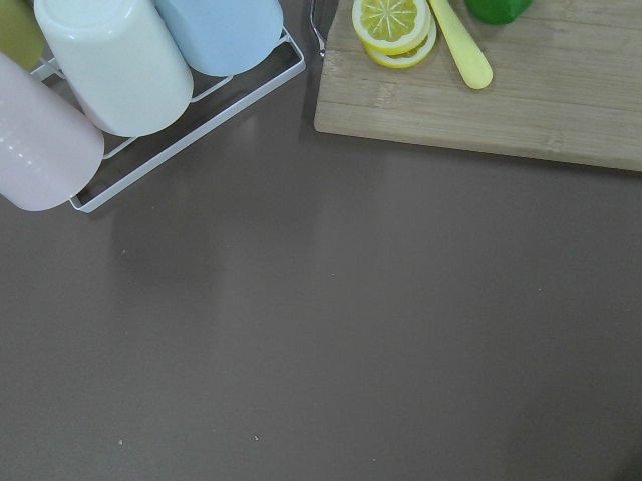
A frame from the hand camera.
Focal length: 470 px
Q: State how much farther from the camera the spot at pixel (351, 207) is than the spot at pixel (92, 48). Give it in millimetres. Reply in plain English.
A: by 133 mm
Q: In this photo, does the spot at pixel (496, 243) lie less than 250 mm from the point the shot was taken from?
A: No.
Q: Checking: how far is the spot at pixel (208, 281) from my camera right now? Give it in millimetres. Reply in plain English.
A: Looks like 385 mm.
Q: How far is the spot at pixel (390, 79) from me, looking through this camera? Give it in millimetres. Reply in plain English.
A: It's about 376 mm away.
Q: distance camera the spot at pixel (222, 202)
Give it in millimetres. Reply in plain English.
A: 392 mm or so.
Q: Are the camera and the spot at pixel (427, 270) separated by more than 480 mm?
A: No.
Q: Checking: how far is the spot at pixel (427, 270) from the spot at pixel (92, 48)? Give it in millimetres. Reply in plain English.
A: Just about 271 mm.
